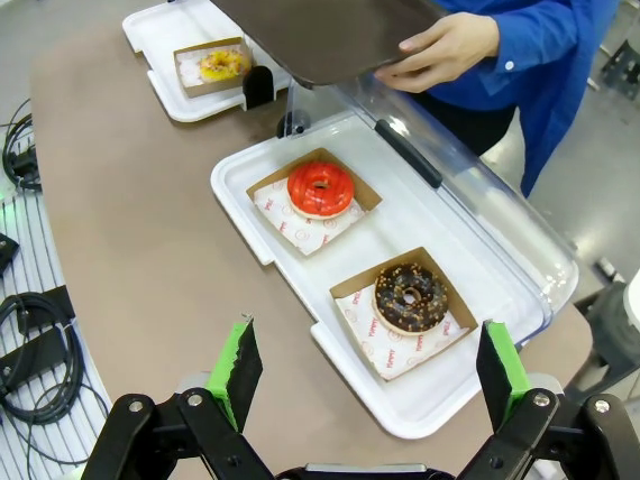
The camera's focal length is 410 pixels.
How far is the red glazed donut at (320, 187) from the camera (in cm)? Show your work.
Physical size ≈ 8.8 cm
Opposite edges: (289, 190), (353, 190)
Size in pixels = 353 - 289 = 64 px
Distance = focal length * physical size / size in pixels = 410 * 8.8 / 64 = 56.4 cm
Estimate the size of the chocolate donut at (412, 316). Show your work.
Physical size ≈ 8.9 cm
Opposite edges: (375, 298), (446, 298)
Size in pixels = 446 - 375 = 71 px
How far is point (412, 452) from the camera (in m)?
0.408
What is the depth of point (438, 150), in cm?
41.0
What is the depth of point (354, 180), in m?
0.579
